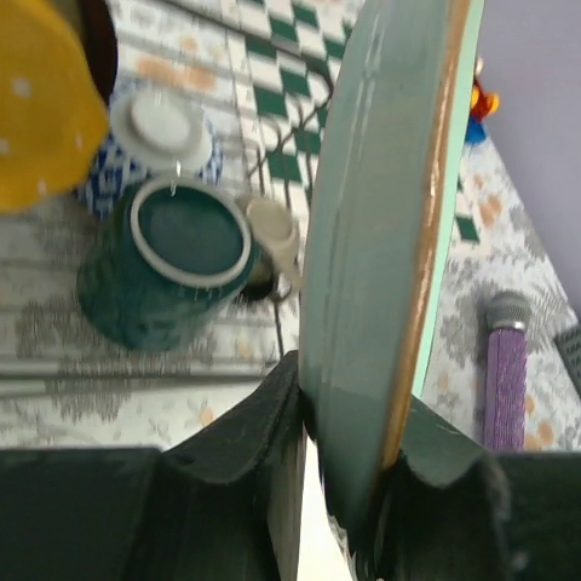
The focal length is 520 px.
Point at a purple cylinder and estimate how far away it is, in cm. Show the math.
Pixel: (505, 377)
Opposite edges: (486, 369), (526, 372)
Span in pixels = sqrt((526 - 486)**2 + (372 - 369)**2) = 40 px
Real span ~ 4.1 cm
Depth = focal length * real span / span in pixels = 520 * 4.1 / 40 = 53.3 cm
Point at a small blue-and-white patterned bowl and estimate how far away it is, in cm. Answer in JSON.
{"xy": [154, 126], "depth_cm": 33.8}
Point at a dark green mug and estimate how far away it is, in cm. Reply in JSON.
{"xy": [174, 262], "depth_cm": 27.7}
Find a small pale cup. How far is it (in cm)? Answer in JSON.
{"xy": [277, 236], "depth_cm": 36.8}
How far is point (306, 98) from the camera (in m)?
0.563
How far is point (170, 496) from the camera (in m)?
0.042
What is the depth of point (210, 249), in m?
0.292
